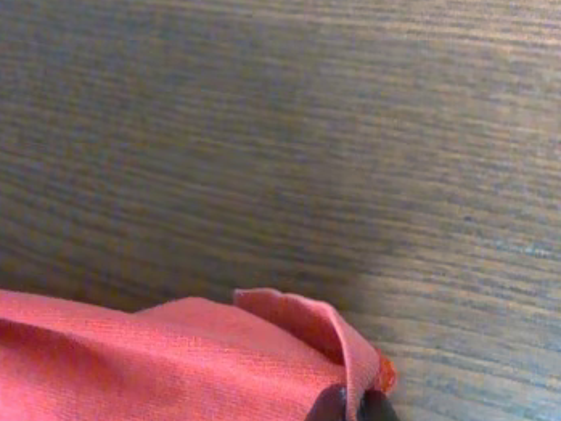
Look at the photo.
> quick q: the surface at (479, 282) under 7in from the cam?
yes
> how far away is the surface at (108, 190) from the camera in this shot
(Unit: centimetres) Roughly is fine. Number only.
17
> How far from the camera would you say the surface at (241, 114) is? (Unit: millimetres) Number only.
161
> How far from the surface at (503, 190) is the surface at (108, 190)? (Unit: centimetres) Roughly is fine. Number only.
12
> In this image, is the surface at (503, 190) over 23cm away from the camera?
no
